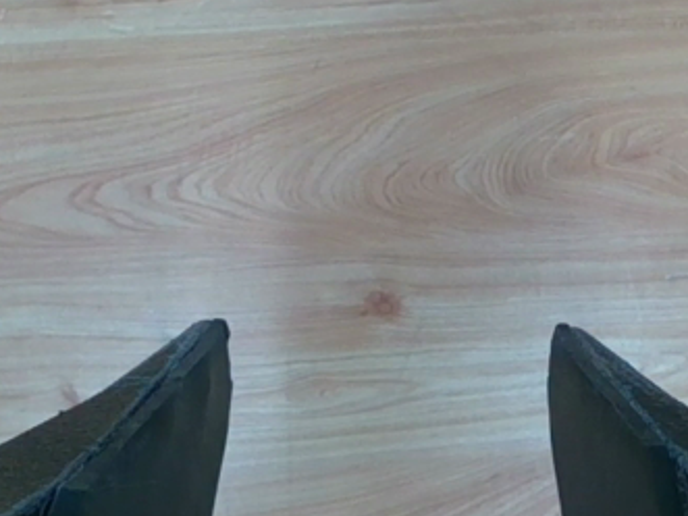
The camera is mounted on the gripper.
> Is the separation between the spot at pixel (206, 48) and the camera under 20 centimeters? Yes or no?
no
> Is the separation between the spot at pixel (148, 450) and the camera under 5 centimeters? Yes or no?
no
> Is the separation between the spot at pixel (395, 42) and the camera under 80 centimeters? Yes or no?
yes
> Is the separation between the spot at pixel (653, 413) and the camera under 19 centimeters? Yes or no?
yes
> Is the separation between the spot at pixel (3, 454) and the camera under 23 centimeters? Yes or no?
yes
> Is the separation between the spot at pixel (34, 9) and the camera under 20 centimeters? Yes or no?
no
